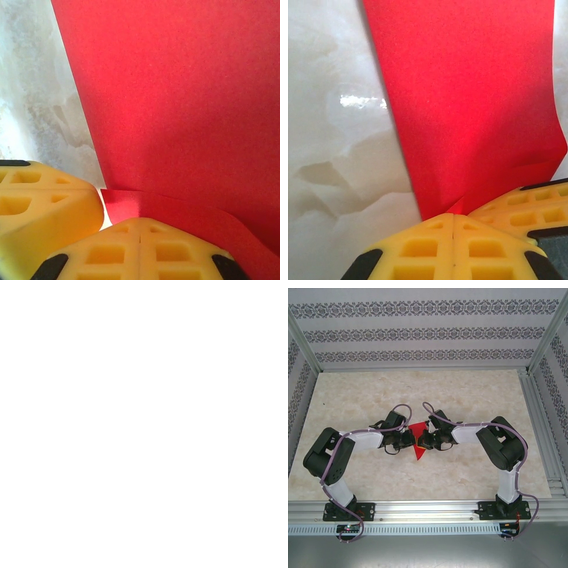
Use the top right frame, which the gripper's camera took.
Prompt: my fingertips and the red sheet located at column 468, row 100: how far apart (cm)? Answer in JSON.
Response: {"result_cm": 5.3}

